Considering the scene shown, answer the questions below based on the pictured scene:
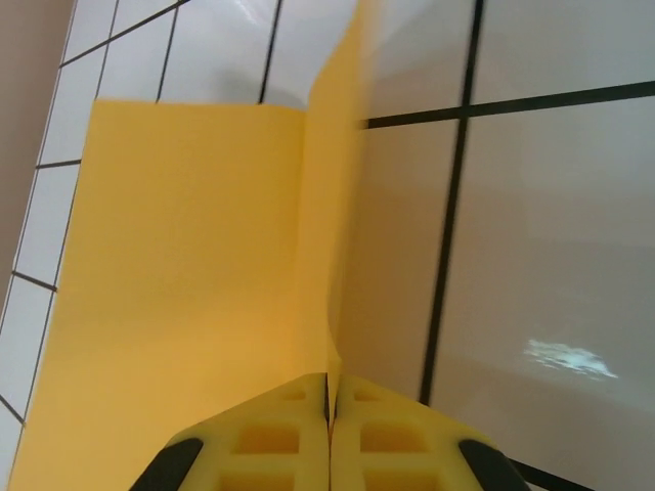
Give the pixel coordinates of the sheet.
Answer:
(184, 266)

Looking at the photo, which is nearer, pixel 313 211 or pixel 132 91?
pixel 313 211

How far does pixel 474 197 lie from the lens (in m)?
0.12

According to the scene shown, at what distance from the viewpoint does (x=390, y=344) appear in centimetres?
13.1

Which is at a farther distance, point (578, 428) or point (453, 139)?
point (453, 139)

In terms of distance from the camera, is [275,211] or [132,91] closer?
[275,211]

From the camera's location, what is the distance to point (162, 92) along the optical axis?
9.96 inches

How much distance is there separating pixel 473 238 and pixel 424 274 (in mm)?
19

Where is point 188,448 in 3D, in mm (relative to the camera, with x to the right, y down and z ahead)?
(-21, 30, 61)

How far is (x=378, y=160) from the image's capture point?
0.478 ft

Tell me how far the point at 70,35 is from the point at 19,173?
142 millimetres

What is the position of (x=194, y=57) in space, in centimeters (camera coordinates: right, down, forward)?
(-7.7, -11.1, 23.5)

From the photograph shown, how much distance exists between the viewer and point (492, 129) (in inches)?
4.80

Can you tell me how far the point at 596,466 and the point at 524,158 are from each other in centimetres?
8.0

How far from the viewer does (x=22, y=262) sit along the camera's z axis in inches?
14.22

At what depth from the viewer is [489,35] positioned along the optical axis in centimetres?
12.7

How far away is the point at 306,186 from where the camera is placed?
6.55 inches

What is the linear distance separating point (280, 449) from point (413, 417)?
24mm
